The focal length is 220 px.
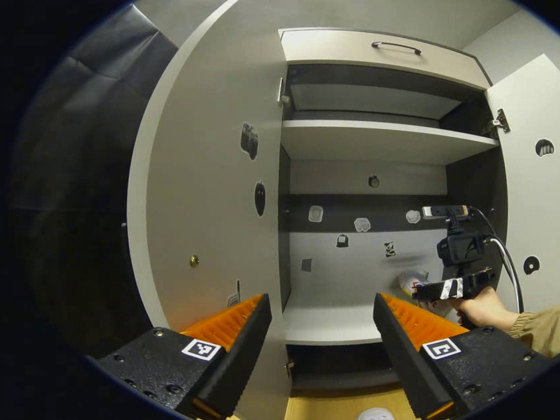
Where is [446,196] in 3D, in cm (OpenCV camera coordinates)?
(46.9, -4.1, 47.0)

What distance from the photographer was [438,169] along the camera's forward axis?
1.547ft

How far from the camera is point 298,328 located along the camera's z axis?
1.253 feet

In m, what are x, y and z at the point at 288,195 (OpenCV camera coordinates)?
(0.022, -0.044, 0.558)

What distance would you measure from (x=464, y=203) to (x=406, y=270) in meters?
0.276

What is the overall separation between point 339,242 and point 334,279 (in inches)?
4.89

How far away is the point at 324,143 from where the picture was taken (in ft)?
1.347

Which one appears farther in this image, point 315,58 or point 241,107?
point 315,58

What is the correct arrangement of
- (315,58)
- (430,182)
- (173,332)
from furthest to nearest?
1. (430,182)
2. (315,58)
3. (173,332)

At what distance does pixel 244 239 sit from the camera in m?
0.195

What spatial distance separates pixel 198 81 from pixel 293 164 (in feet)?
1.571

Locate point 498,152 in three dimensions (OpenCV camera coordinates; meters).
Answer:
(0.442, -0.136, 0.246)

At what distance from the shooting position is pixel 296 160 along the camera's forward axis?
56.6 centimetres

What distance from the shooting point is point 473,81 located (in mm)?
238

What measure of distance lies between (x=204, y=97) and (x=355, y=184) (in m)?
0.493

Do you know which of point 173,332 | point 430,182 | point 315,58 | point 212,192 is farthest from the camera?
point 430,182

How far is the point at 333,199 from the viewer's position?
551mm

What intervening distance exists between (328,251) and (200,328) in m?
0.504

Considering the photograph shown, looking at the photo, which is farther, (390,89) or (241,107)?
(390,89)

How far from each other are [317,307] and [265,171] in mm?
411

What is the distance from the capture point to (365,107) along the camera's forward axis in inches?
20.04

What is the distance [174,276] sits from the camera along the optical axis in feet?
0.311

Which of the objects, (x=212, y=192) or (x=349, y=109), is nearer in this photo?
(x=212, y=192)
